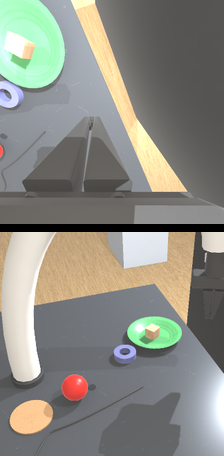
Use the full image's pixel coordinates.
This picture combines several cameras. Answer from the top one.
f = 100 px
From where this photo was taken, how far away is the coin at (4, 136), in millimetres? 284 mm.
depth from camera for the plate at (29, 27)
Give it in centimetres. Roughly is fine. 19 cm.
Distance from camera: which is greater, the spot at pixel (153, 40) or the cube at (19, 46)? The spot at pixel (153, 40).
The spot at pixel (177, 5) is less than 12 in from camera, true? Yep.
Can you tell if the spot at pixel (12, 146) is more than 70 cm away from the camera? Nope.
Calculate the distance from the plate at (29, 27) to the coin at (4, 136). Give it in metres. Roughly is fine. 0.31 m.
